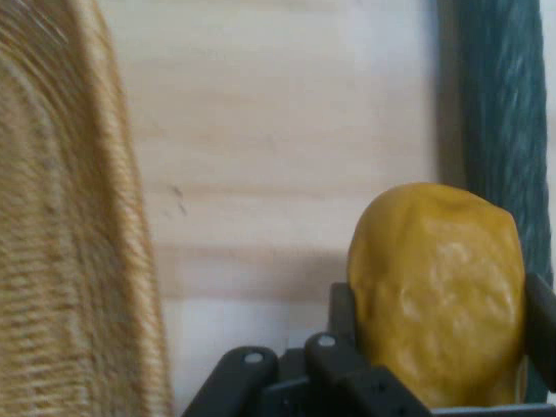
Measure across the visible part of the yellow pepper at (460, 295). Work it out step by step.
Physical size ≈ 4.4 cm
Endpoints: (355, 295), (522, 295)
Size in the image = 522 - 355 = 167 px
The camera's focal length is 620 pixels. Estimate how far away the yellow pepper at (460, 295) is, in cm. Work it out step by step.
Distance from the camera = focal length · physical size / size in the image = 620 · 4.4 / 167 = 16.3 cm
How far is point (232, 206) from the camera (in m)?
0.287
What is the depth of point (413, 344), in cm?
15.3
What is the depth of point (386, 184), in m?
0.294
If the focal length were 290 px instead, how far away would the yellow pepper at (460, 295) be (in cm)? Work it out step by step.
Distance from the camera = focal length · physical size / size in the image = 290 · 4.4 / 167 = 7.6 cm
